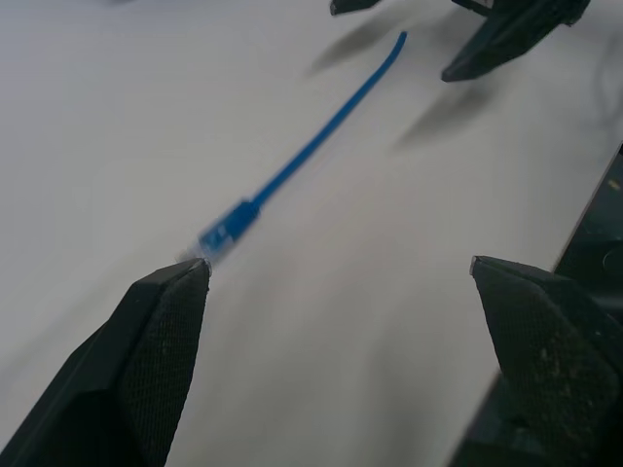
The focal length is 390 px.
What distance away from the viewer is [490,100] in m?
0.23

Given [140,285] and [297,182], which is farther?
[297,182]

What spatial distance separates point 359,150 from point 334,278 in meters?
0.08

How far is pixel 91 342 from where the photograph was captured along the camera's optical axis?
6.3 centimetres

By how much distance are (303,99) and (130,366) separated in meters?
0.19

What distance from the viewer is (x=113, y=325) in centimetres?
6.5

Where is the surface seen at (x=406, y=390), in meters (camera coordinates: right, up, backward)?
(0.034, -0.055, -0.136)

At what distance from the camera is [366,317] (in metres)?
0.15

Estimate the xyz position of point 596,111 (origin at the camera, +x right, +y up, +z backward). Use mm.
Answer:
(182, 79, -242)

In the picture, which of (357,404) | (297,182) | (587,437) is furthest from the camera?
(297,182)

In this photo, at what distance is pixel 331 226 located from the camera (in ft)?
0.56

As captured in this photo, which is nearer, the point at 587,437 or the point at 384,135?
the point at 587,437

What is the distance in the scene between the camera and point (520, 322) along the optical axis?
0.08 metres

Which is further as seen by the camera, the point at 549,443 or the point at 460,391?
the point at 460,391

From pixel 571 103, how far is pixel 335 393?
238 mm

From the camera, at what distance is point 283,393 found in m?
0.12

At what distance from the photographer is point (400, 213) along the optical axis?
18.0 cm

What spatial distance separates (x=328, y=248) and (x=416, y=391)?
0.214ft

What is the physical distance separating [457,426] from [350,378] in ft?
0.13

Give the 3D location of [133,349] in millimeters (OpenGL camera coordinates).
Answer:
(-29, -19, -62)

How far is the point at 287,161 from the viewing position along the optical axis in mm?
191

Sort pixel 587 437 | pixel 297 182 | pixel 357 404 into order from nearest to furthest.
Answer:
pixel 587 437 < pixel 357 404 < pixel 297 182

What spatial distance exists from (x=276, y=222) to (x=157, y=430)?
4.41 inches
